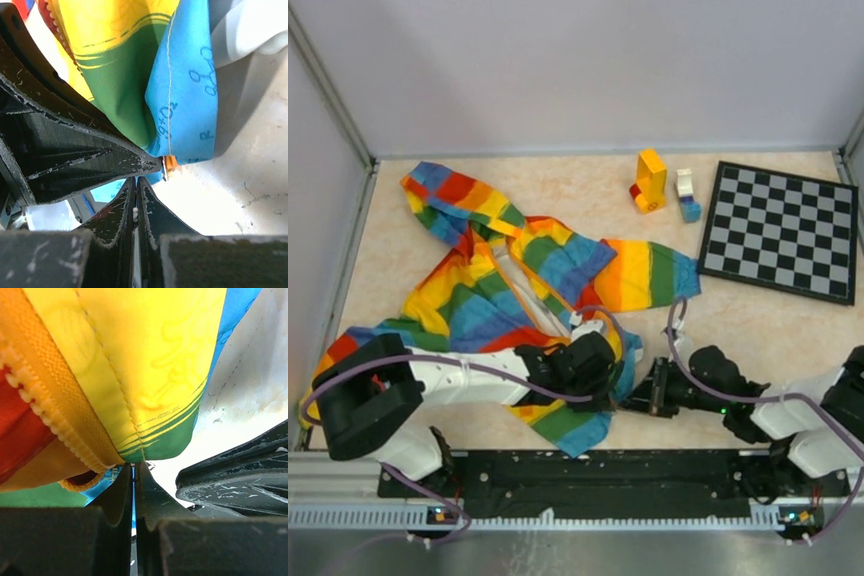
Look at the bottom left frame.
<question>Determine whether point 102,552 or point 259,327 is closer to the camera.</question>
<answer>point 102,552</answer>
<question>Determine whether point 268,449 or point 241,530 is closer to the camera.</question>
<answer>point 241,530</answer>
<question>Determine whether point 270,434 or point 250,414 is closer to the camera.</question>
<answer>point 270,434</answer>
